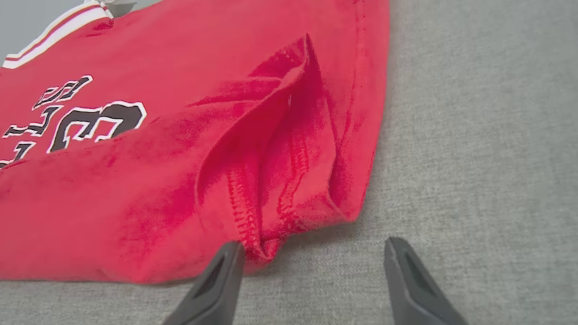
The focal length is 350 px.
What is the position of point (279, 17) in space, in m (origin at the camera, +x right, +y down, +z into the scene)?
(-0.005, -0.074, 0.186)

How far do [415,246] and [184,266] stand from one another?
0.082 meters

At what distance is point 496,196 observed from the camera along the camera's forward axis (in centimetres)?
10.8

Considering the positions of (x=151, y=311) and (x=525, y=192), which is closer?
(x=525, y=192)

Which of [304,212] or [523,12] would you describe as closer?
[304,212]

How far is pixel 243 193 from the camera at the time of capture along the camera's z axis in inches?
4.86

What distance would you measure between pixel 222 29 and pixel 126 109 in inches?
2.90

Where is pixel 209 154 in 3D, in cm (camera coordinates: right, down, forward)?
(-2.8, -0.3, 12.7)

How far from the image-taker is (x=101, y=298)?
0.149 meters

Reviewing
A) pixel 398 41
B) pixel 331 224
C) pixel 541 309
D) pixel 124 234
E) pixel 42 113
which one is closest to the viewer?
pixel 541 309

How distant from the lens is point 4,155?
0.833 ft

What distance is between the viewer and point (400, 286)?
84 millimetres

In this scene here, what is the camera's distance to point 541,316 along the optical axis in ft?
0.283

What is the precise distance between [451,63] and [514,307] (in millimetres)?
99

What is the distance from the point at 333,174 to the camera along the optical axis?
12.6 centimetres

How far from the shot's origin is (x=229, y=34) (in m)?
0.203

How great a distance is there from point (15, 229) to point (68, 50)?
7.51 inches

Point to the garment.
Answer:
(140, 184)
